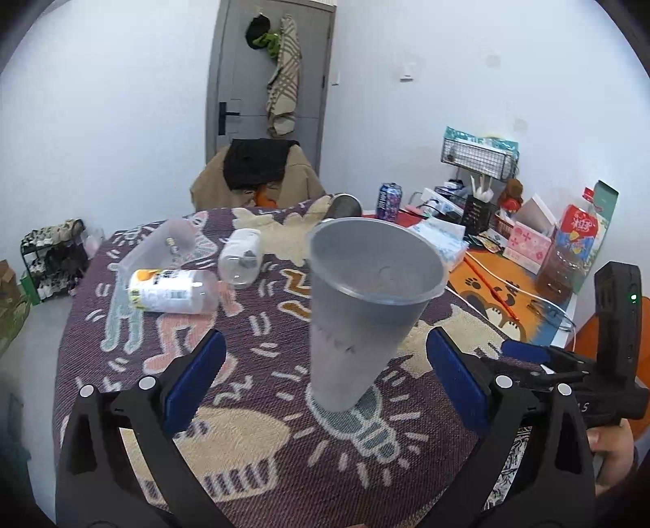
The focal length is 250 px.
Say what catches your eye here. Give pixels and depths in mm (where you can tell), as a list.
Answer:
- white bottle (242, 260): 361 mm
- patterned woven tablecloth (260, 455): 176 mm
- frosted grey plastic cup (366, 317): 121 mm
- labelled bottle (171, 290): 283 mm
- clear cup (163, 243)

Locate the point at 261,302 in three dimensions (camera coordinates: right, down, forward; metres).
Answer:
(-0.095, 0.063, 0.365)

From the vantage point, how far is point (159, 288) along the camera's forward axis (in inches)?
11.00

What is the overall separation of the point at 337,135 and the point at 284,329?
1.651 meters

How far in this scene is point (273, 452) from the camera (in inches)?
7.11

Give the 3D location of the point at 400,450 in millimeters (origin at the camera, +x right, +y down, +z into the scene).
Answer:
(76, 191, 189)

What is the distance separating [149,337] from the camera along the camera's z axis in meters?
0.268

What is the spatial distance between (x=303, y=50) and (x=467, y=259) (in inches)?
70.99

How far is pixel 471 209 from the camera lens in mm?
699

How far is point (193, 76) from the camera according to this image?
1.129 meters

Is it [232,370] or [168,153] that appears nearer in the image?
[232,370]

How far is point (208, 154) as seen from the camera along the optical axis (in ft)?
4.846

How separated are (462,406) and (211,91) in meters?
1.848

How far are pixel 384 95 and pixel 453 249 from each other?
3.709 feet

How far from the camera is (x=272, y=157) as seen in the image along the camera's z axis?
38.43 inches

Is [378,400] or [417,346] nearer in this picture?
[378,400]

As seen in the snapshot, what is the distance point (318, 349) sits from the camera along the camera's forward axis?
0.168 metres

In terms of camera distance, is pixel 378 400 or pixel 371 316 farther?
pixel 378 400
